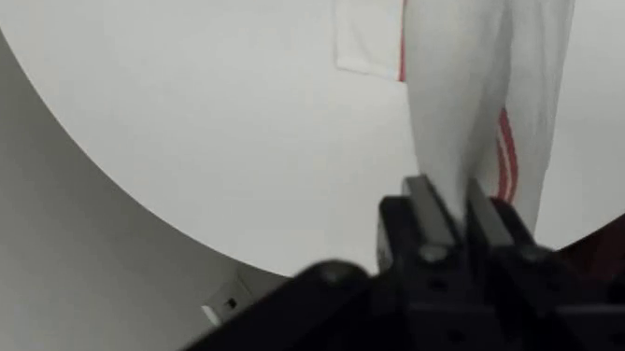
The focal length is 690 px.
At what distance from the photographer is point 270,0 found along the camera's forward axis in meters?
0.708

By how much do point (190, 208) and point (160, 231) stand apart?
0.443 metres

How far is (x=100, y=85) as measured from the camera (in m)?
0.869

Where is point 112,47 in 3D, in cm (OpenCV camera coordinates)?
(-24.5, -15.8, 83.6)

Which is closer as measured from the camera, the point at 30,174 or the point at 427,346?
the point at 427,346

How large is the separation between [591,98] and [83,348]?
868 mm

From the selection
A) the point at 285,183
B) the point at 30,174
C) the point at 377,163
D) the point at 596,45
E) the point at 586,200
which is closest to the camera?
the point at 596,45

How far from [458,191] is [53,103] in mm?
859

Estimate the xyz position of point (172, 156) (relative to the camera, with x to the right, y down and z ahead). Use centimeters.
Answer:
(-17.5, -2.4, 85.7)

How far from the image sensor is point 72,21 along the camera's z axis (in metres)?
0.851

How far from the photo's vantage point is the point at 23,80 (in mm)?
1224

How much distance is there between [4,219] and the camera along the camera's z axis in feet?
3.613

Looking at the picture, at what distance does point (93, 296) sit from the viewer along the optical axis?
1154mm

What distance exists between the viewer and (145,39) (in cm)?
80.7

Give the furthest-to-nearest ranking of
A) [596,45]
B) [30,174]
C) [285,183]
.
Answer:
[30,174]
[285,183]
[596,45]

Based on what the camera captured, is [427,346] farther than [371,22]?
No

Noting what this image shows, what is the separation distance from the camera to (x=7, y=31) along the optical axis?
91.3 cm

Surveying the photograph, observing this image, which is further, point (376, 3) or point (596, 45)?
point (376, 3)

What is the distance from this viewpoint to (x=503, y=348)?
0.099m

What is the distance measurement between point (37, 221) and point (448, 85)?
1076 millimetres

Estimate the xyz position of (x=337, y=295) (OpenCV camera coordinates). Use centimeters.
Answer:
(0.4, 2.0, 11.7)

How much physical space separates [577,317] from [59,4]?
0.861 meters

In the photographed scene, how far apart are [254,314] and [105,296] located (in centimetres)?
112.6
